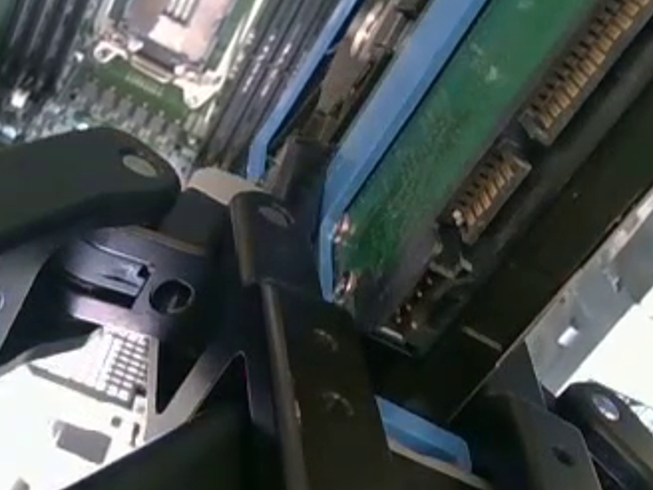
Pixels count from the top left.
<question>Which of point 52,226 and point 273,94 is at the front, depth-wise?</question>
<answer>Point 52,226 sits closer.</answer>
<question>Which one is deeper in the image, point 285,421 or point 478,100?</question>
<answer>My answer is point 478,100.</answer>
<question>how far apart point 478,100 and point 327,182
Measure in cm.</question>
<answer>It's about 3.8 centimetres.</answer>
<question>Looking at this photo, would you say point 327,182 is nearer to the camera than point 395,311?</question>
<answer>no</answer>
